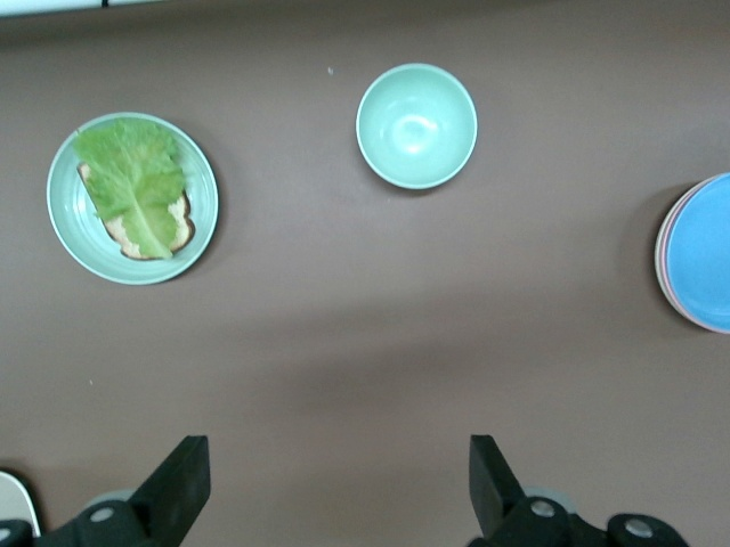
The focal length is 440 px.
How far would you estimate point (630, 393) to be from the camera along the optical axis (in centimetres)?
57.5

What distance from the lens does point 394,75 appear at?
492 millimetres

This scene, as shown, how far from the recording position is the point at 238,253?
0.547 meters

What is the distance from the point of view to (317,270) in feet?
1.807

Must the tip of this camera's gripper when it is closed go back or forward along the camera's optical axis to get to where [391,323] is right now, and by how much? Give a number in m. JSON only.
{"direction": "forward", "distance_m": 0.394}

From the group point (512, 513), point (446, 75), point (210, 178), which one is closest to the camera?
point (512, 513)

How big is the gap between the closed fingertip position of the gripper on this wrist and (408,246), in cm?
40.4

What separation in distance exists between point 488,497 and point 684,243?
22.04 inches

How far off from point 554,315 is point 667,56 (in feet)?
1.126

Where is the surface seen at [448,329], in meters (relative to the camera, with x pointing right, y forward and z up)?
(0.102, 0.561, -0.065)

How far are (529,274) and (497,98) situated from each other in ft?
0.720

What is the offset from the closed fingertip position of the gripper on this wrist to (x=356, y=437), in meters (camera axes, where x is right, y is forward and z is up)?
(-0.005, 0.407, -0.143)

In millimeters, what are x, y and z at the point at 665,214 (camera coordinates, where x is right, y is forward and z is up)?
(375, 553, 80)

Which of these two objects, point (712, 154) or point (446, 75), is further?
point (712, 154)

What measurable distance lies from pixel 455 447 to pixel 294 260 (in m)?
0.320

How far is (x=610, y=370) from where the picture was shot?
0.571 metres

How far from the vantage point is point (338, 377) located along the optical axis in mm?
563

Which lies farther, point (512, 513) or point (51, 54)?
point (51, 54)

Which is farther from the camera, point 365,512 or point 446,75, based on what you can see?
point 365,512

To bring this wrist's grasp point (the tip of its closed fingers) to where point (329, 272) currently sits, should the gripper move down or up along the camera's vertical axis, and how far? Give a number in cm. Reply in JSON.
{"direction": "up", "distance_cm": 6.9}

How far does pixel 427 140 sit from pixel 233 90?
0.789 ft

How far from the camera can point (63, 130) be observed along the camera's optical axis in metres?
0.528

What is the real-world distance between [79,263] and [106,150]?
14.7 centimetres

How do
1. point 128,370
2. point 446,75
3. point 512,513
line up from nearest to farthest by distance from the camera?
point 512,513 < point 446,75 < point 128,370

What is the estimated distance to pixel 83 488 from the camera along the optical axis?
1.878ft

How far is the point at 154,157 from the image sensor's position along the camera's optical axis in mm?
505

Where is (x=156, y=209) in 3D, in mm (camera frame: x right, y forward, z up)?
(-247, 514, 81)
